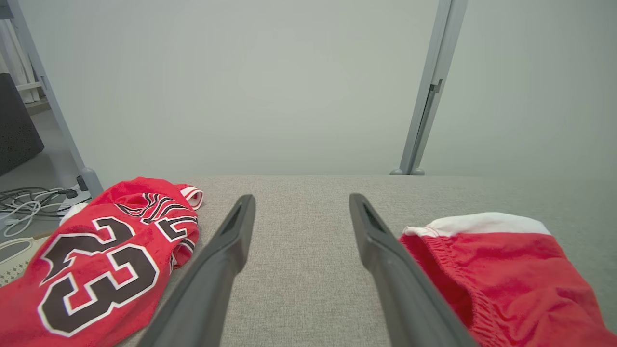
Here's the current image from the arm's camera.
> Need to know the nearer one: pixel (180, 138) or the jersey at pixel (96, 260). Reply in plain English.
In this photo, of pixel (180, 138) and the jersey at pixel (96, 260), the one closer to the camera is the jersey at pixel (96, 260).
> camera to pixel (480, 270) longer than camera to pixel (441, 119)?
No
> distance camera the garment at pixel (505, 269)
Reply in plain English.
The distance between the lens and the garment at pixel (505, 269) is 7.3 inches.
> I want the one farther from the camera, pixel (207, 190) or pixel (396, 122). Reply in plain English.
Seen from the camera, of pixel (207, 190) and pixel (396, 122) the further one is pixel (396, 122).
